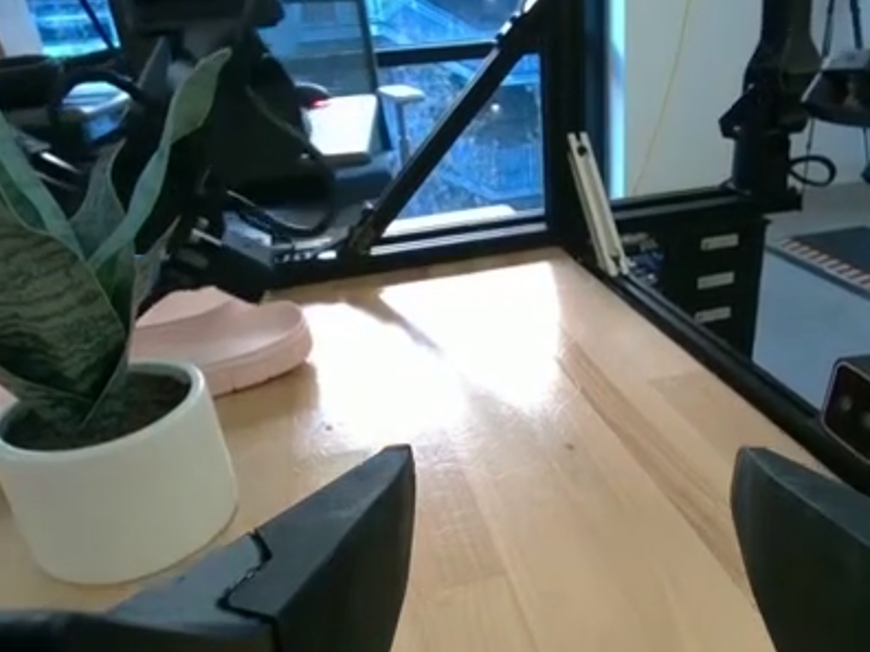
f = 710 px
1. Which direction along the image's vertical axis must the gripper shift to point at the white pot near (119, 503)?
down
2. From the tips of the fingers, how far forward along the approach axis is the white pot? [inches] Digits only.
7.2
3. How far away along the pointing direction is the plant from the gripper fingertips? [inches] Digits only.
6.4
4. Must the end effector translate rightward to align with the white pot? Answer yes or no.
no
